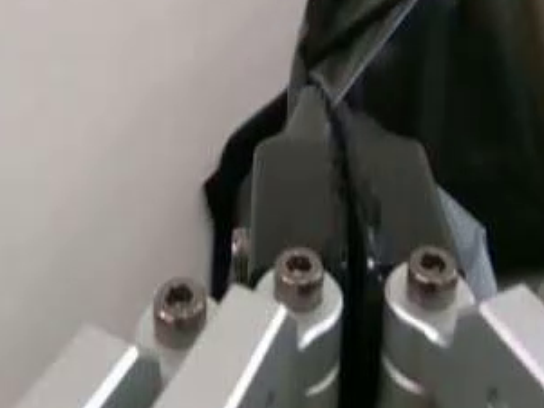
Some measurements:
### Quick one: depth of the surface at (373, 156)?
Approx. 11.5 centimeters.

### Camera-to-surface at (111, 37) range?
Approx. 29.5 centimeters.

### From the viewpoint of this shot, is the surface at (235, 85) under 14 centimeters away? (Y/N)
N.

### The surface at (219, 103) from the surface at (373, 156), distance?
Approx. 22.2 centimeters.

### Between the surface at (4, 237) and the surface at (279, 69), what's closest to the camera?
The surface at (4, 237).

### how far apart the surface at (4, 237) and the surface at (111, 37)
Approx. 9.0 centimeters.

